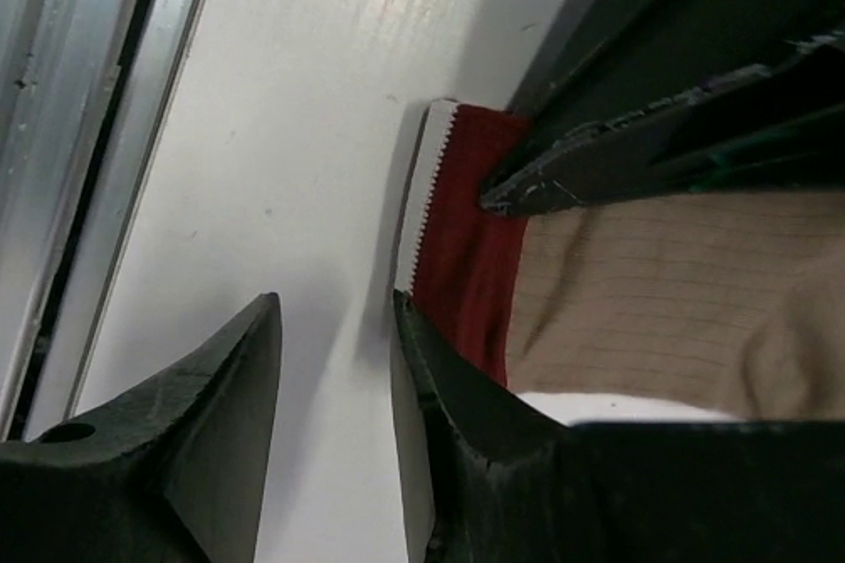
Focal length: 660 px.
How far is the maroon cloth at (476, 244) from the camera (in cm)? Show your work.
True size ≈ 2.6 cm
Edge pixels: (422, 238), (519, 249)
Apparent size = √((519 − 422)² + (249 − 238)²) = 98 px
Depth = focal length × true size / apparent size = 660 × 2.6 / 98 = 17.5 cm
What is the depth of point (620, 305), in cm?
19.8
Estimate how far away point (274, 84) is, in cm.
16.0
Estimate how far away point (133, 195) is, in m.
0.161
